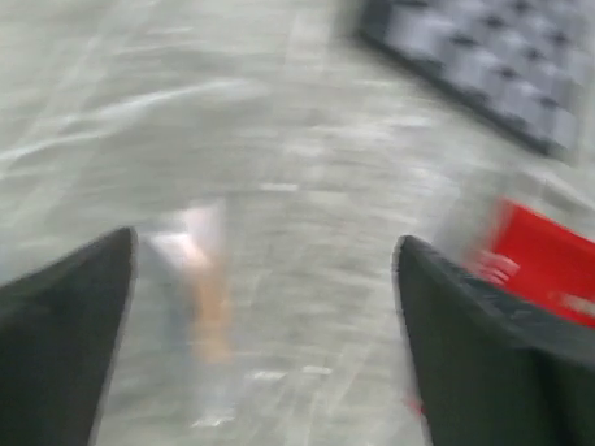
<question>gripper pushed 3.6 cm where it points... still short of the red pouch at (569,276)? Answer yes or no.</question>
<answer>Yes</answer>
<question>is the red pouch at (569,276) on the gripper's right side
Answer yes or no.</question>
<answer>Yes</answer>
